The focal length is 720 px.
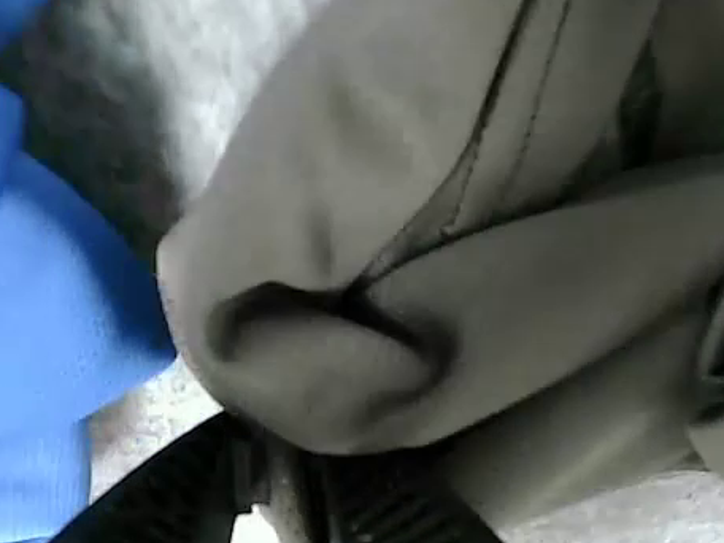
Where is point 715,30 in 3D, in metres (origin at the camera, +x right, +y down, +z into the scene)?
(0.047, -0.032, 0.102)

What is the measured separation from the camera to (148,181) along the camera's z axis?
4.78 inches

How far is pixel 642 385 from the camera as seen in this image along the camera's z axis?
130 millimetres

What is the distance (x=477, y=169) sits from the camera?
0.103 meters

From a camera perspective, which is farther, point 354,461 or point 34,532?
point 34,532

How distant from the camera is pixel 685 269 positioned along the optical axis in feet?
0.377

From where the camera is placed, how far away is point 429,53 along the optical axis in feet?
0.296

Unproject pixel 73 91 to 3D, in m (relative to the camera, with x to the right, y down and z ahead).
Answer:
(-0.044, -0.027, 0.109)

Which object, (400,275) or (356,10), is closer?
(356,10)

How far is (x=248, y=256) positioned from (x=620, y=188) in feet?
0.181

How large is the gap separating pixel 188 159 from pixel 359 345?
42 millimetres

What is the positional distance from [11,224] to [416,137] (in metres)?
0.055

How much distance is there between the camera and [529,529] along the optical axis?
225 millimetres

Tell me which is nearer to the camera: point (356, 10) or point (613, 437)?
point (356, 10)

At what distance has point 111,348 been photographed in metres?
0.109

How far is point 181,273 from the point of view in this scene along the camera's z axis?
10.1cm

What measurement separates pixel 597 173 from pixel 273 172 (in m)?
0.049

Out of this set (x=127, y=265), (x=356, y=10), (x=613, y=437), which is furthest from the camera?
(x=613, y=437)

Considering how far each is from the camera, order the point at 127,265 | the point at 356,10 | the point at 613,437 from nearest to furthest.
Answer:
the point at 356,10
the point at 127,265
the point at 613,437

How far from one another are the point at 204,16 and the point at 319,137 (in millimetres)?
26

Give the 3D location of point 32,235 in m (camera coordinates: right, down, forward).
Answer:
(-0.045, -0.005, 0.095)

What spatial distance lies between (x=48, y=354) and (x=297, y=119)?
52mm

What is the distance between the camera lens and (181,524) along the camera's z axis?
9.5 cm
